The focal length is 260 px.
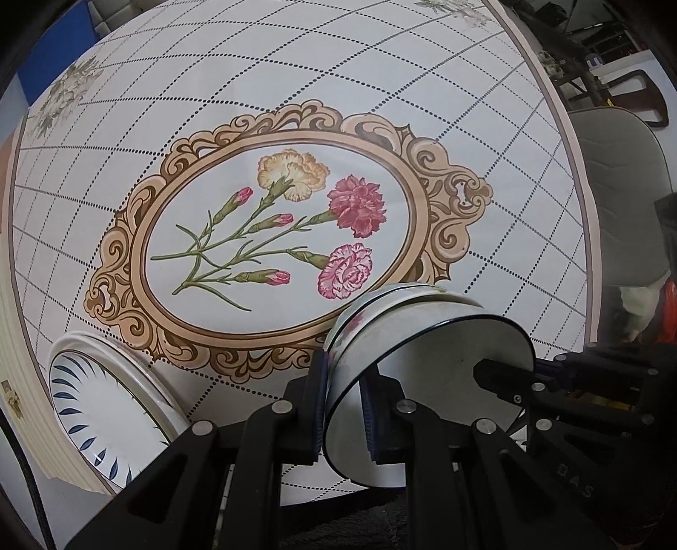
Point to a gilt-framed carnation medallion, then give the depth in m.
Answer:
(279, 237), 0.188 m

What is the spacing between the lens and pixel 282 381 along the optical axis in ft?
0.650

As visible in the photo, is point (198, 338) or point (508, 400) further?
point (198, 338)

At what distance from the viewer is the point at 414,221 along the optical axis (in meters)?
0.201

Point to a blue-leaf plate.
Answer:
[92, 407]

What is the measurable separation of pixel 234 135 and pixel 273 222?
0.081 metres

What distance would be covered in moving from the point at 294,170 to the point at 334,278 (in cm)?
8.7

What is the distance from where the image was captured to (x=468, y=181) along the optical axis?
0.206 m

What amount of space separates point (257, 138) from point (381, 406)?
7.74 inches

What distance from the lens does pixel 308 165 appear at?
0.186 meters

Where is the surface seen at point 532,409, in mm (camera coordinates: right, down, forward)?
(92, 62, 85)

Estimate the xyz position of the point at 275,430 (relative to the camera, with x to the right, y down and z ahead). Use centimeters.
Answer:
(-1.9, 4.5, 6.5)

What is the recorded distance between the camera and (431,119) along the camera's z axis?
7.72 inches

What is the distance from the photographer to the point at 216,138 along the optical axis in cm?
17.4

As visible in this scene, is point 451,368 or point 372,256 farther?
point 372,256

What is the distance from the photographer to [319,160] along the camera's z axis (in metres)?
0.187

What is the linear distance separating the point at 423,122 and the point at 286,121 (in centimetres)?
11.8

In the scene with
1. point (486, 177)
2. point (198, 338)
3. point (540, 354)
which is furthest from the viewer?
point (540, 354)

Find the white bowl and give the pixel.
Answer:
(424, 339)

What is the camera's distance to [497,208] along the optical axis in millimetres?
212

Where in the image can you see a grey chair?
[624, 190]
